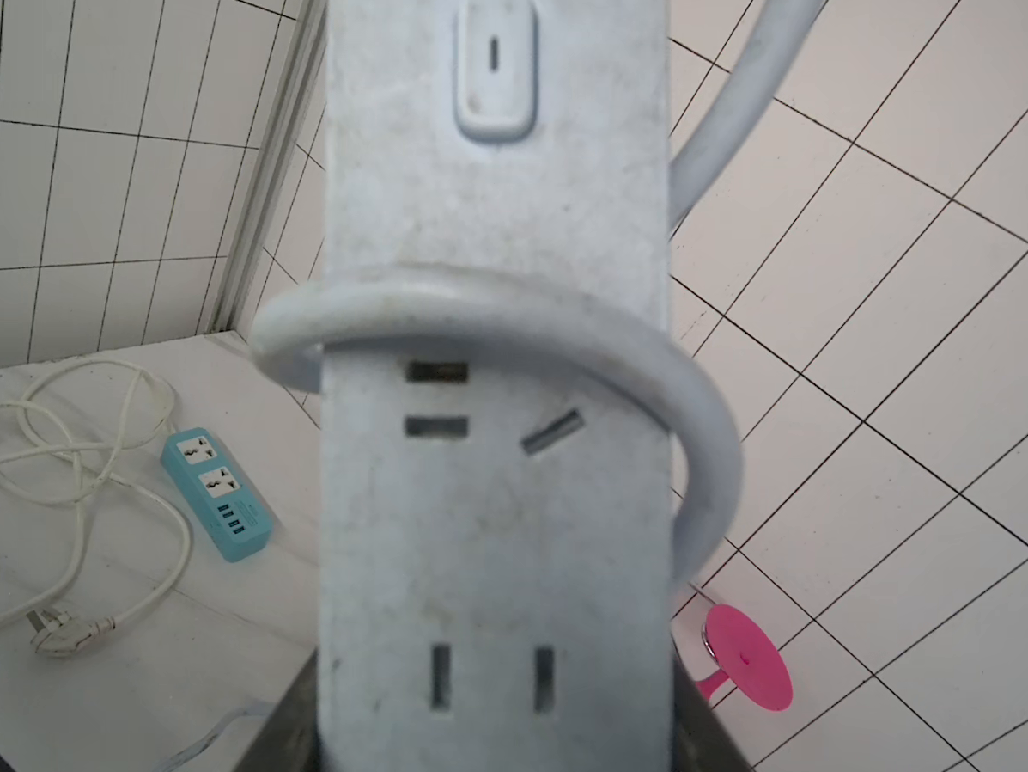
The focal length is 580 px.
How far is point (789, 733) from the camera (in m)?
0.53
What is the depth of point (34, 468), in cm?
59.1
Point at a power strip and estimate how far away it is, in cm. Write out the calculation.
Position in the image: (206, 475)
Endpoints: (179, 433), (258, 551)
Size in pixels = √((258 − 179)² + (551 − 433)²) = 142 px
Real size ≈ 16.2 cm
Distance from the camera = focal length × real size ÷ size in pixels = 580 × 16.2 ÷ 142 = 66.2 cm
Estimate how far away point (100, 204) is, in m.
0.68
